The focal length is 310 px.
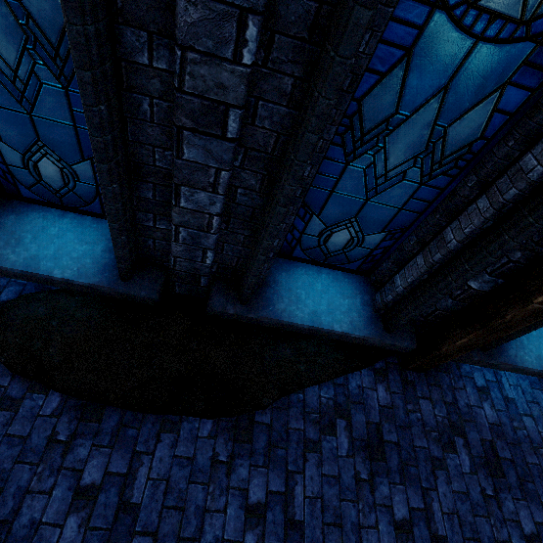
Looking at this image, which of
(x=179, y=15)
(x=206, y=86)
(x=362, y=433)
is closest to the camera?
(x=179, y=15)

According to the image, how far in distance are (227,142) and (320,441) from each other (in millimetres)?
3161

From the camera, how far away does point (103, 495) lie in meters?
2.77

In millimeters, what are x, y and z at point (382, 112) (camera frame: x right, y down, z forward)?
(818, -1191, 2295)

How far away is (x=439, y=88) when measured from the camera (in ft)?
7.03

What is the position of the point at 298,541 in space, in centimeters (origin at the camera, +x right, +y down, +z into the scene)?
(24, 243, 299)

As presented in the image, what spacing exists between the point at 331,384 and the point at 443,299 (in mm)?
1616

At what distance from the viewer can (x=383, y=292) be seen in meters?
3.70

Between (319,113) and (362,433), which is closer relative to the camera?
(319,113)

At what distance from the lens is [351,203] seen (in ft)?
9.96

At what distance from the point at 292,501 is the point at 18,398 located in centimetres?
279

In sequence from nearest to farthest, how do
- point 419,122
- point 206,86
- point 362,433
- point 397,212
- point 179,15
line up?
point 179,15
point 206,86
point 419,122
point 397,212
point 362,433

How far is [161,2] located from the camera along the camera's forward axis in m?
1.50

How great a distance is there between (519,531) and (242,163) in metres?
4.70

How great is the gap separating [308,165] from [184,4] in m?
1.15

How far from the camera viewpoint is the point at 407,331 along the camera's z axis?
12.6 feet

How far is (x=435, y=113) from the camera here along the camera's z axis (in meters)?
2.28

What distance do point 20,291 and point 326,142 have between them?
3682 mm

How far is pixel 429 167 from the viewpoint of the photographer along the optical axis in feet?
8.75

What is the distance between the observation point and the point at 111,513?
8.93 feet

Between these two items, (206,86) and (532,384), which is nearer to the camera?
(206,86)

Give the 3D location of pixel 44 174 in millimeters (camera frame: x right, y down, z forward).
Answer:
(-2246, -965, 2959)
